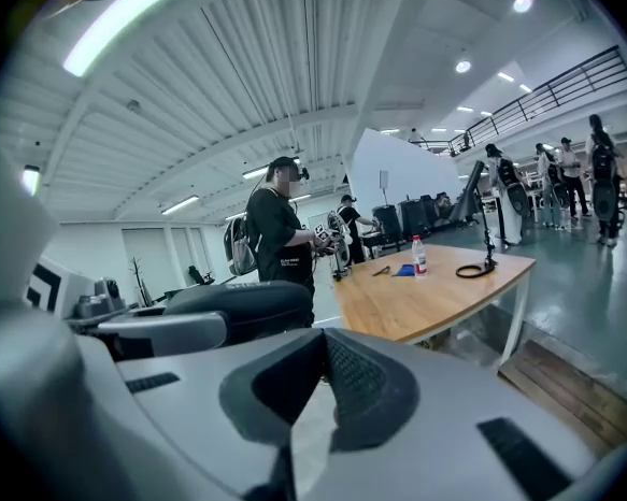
> I need the actual distance from the case at (x=238, y=302) to the point at (x=445, y=206), not the on-screen one.
A) 54.95 meters
B) 12.19 meters
C) 25.88 meters
D) 5.74 meters
D)
> Which is nearer to the camera, would you say: the point at (x=446, y=205) or the case at (x=238, y=302)?
A) the case at (x=238, y=302)
B) the point at (x=446, y=205)
A)
> camera to the point at (x=216, y=168) distance pls
A) 5.50 meters
B) 0.75 meters
C) 2.83 meters
D) 1.46 meters
C)
> How far is the point at (x=394, y=325) to the point at (x=234, y=143)?
A) 5.70 meters
B) 2.92 meters
B)
> Distance between the point at (x=446, y=205) and the point at (x=216, y=168) please
A) 12.66 meters
B) 6.13 meters
B)
> How far apart, point to point, are the point at (x=205, y=155) and the point at (x=190, y=157)?
A) 0.18 meters
B) 0.33 meters
B)
